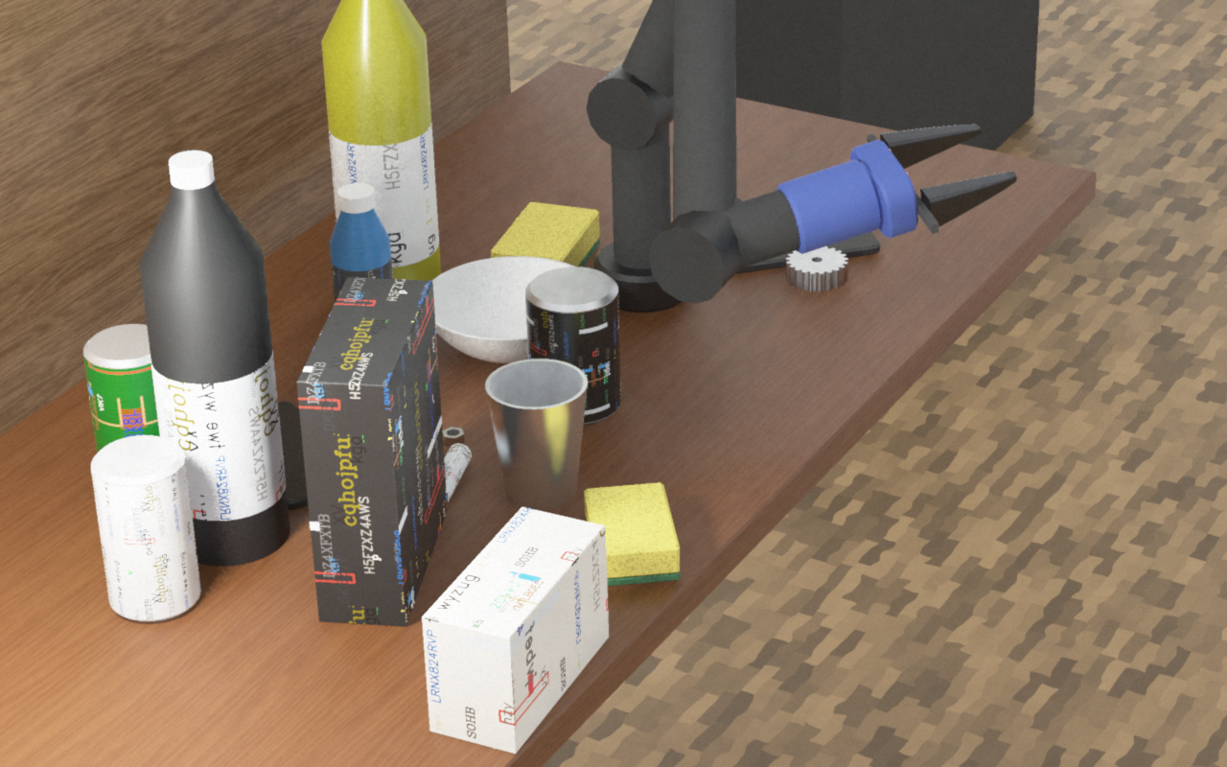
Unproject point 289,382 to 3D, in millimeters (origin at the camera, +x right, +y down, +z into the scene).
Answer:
(-268, -1, 2292)

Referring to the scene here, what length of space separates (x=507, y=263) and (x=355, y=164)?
15.8 cm

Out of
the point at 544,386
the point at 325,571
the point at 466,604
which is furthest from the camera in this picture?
the point at 544,386

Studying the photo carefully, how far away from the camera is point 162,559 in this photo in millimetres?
1961

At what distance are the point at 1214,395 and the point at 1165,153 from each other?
33.79 inches

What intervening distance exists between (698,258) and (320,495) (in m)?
0.376

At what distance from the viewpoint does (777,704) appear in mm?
3473

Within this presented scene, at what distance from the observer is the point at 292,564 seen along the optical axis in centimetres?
205.1

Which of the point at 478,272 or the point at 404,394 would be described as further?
the point at 478,272

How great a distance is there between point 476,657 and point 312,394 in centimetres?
22.0

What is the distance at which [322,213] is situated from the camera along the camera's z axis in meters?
2.681

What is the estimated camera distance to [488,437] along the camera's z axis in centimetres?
220.5

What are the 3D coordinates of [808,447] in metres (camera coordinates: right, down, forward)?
(0.154, 0.050, 2.179)

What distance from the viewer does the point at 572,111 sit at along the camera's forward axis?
9.050 ft

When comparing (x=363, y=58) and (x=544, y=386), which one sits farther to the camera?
(x=363, y=58)

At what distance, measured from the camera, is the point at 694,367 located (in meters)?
2.296

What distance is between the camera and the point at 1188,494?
3.881 metres
